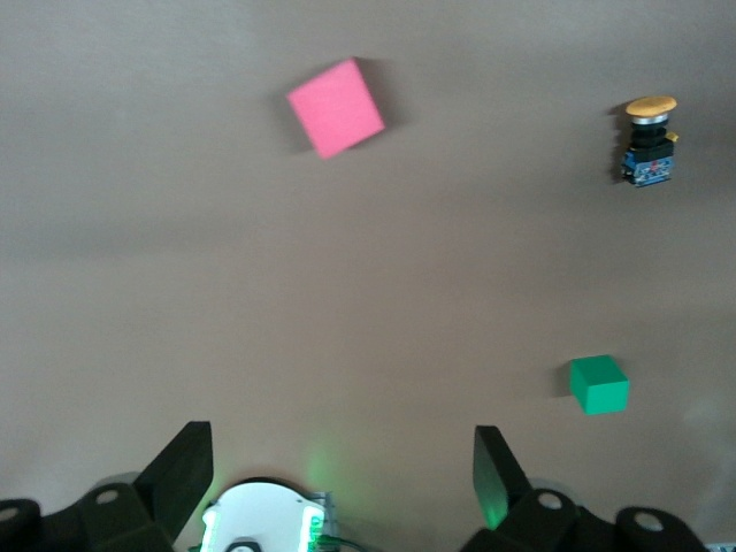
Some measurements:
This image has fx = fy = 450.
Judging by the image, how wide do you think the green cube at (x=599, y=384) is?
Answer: The green cube at (x=599, y=384): about 6.9 centimeters.
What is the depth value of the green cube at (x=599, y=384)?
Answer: Somewhere near 53.1 centimeters.
